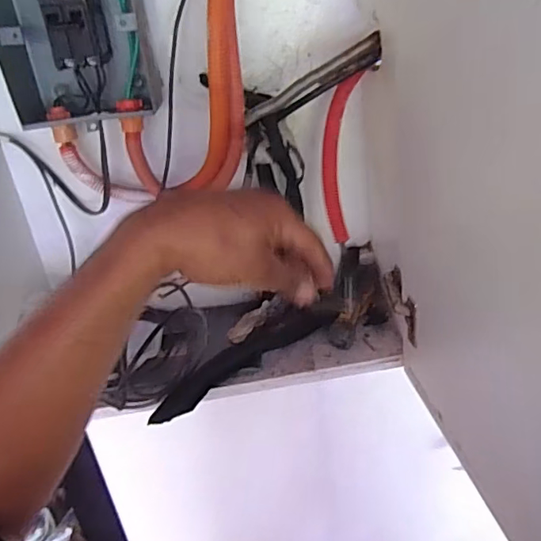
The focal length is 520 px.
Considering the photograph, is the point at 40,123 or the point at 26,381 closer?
the point at 26,381

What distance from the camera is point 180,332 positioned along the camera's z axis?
721 mm

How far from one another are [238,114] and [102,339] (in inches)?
12.70

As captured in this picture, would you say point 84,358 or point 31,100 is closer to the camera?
point 84,358

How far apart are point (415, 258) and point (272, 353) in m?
0.248

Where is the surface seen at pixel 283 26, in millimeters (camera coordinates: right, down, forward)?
(16, -309, 624)

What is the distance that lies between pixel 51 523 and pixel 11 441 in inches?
62.67

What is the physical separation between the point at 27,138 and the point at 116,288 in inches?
16.25

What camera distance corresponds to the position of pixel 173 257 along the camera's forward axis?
349mm

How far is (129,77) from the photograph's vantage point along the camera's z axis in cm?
62.0

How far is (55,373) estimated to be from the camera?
0.350 metres

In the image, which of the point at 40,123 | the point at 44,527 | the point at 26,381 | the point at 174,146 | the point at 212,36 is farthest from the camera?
the point at 44,527

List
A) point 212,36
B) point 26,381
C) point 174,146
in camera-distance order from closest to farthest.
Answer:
point 26,381 → point 212,36 → point 174,146

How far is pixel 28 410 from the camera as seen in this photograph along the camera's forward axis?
345 millimetres

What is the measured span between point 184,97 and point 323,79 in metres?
0.190

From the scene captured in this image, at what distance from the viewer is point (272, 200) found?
1.208 ft

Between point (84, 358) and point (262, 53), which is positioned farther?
point (262, 53)

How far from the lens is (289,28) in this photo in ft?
2.052

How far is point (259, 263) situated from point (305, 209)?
0.377 m

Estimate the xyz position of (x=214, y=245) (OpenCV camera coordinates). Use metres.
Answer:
(-0.038, -0.018, 0.349)

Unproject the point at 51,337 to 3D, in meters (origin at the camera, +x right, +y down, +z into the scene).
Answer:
(-0.141, 0.041, 0.347)

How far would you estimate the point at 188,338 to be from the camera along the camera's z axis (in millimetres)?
718

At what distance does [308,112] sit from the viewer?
67.9cm
